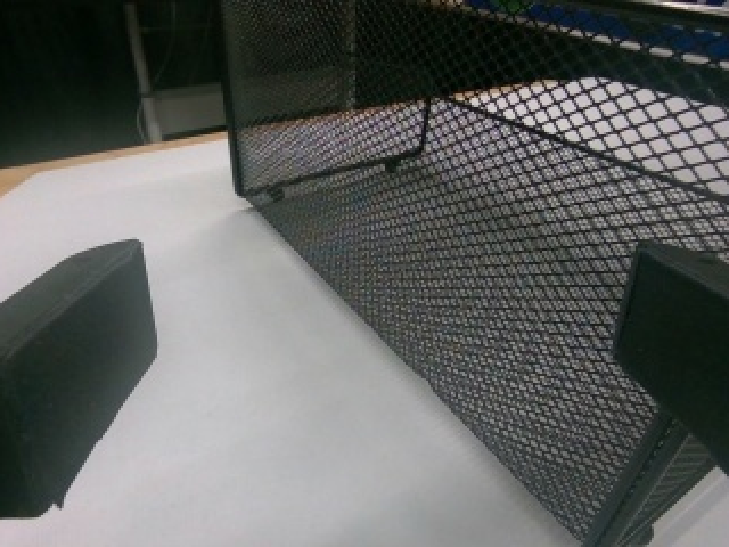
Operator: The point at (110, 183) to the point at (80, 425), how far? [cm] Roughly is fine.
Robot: 37 centimetres.
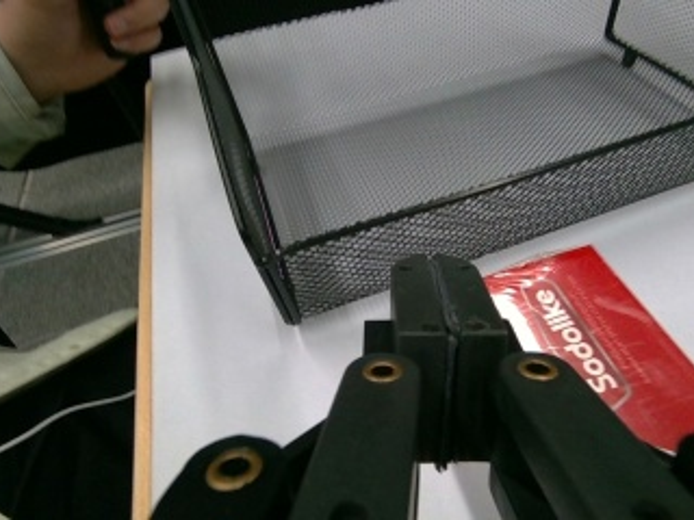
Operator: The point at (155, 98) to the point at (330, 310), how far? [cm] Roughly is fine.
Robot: 28 centimetres.
